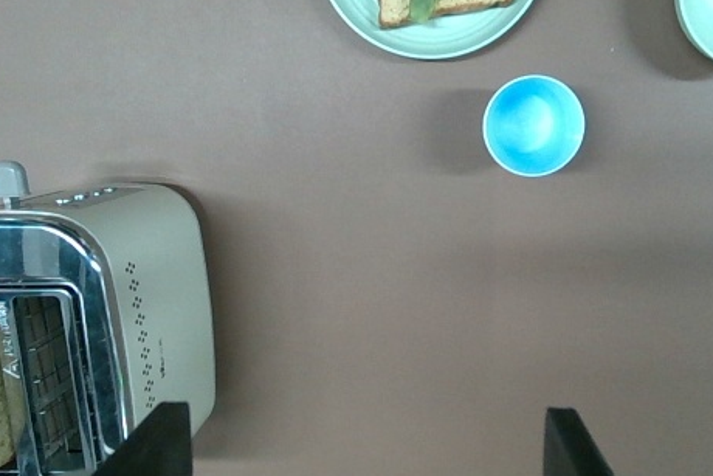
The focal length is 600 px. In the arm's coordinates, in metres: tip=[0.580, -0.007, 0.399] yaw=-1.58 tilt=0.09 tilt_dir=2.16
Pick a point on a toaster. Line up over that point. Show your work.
Toaster: pixel (89, 282)
Going straight down, the gripper lands at: (426, 220)
Error right in the picture: about -0.221 m
Error up in the picture: about -0.014 m
Picture right, in the arm's axes = (cos(yaw), sin(yaw)) = (cos(-1.58), sin(-1.58)) = (-0.009, -1.000)
Picture up, in the arm's axes = (-sin(yaw), cos(yaw)) = (1.000, -0.009)
Move = error right * picture right + error up * picture up = -0.221 * (-0.009, -1.000) + (-0.014) * (1.000, -0.009) = (-0.012, 0.221) m
New position = tip + move = (0.580, -0.007) + (-0.012, 0.221) = (0.568, 0.214) m
Length of the move = sqrt((-0.012)^2 + 0.221^2) = 0.221 m
Lined up already (within 0.02 m)? 0.221 >= 0.02, so no
